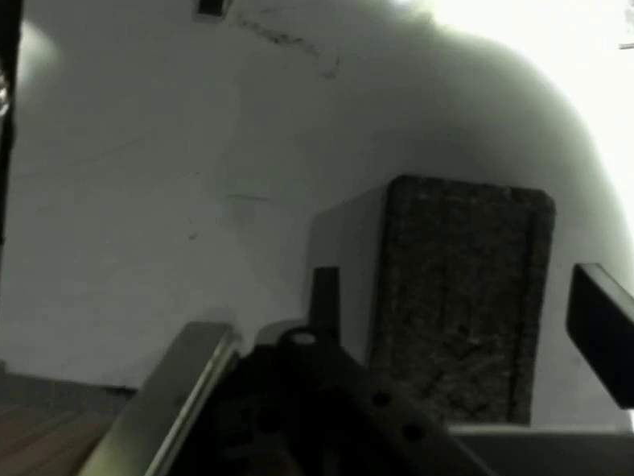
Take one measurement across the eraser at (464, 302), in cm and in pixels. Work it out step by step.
Actual size ≈ 5.5 cm
Edges: (375, 292), (541, 312)
Apparent size = √((541 - 375)² + (312 - 292)²) = 167 px
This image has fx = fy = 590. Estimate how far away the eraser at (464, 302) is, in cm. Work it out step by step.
Distance from the camera = focal length × actual size / apparent size = 590 × 5.5 / 167 = 19.4 cm
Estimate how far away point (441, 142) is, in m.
0.203
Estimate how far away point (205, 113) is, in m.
0.208
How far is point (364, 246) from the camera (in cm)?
20.3
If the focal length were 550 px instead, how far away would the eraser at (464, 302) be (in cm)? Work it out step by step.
Distance from the camera = focal length × actual size / apparent size = 550 × 5.5 / 167 = 18.1 cm
